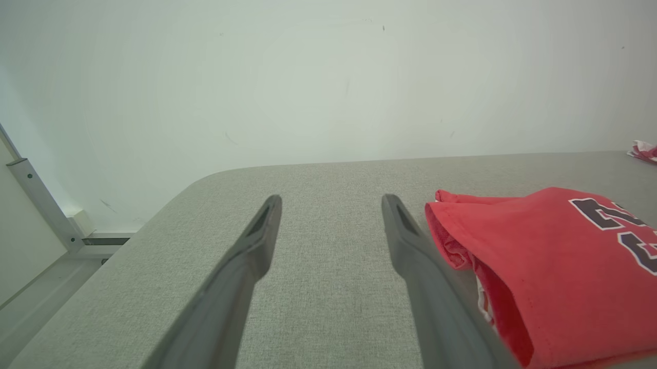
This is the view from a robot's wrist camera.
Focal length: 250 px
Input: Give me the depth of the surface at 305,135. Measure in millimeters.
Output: 664 mm
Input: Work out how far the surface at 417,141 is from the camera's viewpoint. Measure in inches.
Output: 26.3 in
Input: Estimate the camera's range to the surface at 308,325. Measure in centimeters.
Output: 21.1 cm
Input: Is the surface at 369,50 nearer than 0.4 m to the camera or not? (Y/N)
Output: N
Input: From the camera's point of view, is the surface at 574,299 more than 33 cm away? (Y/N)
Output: N
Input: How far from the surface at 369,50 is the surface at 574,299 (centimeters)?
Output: 58.3 cm
